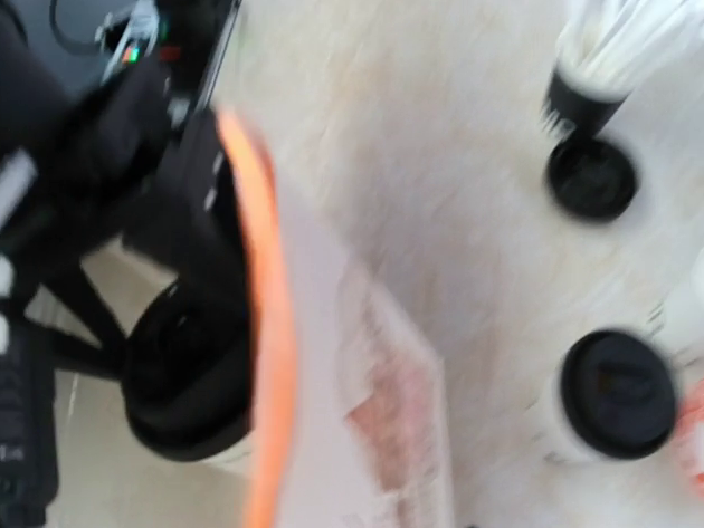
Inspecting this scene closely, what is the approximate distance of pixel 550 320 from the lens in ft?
1.596

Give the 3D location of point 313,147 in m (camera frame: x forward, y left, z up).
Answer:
(0.556, 0.038, 0.115)

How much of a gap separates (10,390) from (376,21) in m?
0.620

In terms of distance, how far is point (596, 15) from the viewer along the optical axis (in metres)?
0.464

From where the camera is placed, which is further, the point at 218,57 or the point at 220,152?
the point at 218,57

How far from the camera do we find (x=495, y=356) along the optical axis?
1.542 feet

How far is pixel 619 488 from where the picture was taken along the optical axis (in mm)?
424

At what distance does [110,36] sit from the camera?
24.37 inches

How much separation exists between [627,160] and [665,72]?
0.223m

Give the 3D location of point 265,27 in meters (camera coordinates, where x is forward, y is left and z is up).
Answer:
(0.632, 0.101, 0.276)

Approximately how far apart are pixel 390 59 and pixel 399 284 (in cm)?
27.3

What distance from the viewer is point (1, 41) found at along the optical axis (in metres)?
0.145

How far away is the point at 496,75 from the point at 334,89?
0.605ft

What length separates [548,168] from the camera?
53.1cm

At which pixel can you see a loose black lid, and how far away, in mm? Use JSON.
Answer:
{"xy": [592, 175], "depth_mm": 531}

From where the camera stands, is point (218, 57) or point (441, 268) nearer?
point (441, 268)

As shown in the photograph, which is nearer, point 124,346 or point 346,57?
point 124,346

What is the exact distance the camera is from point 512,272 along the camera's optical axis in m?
0.505
